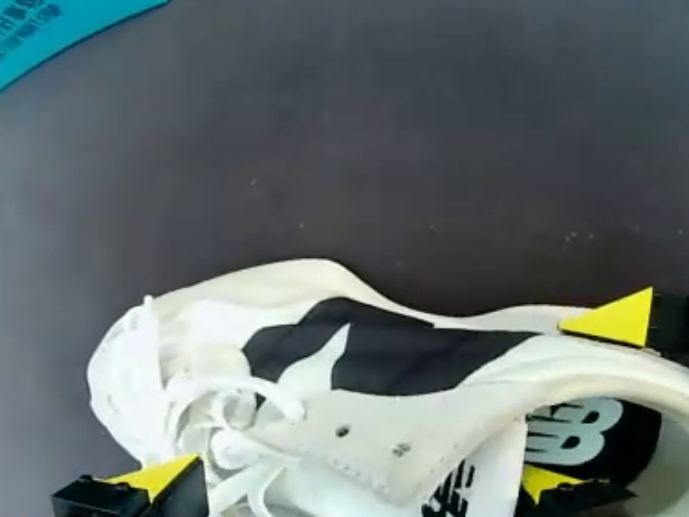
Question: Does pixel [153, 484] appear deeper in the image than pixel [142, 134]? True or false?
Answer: False

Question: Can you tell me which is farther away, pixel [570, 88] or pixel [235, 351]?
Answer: Pixel [570, 88]

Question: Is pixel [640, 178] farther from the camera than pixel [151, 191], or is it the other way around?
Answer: Pixel [151, 191]

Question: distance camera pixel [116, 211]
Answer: 23 centimeters

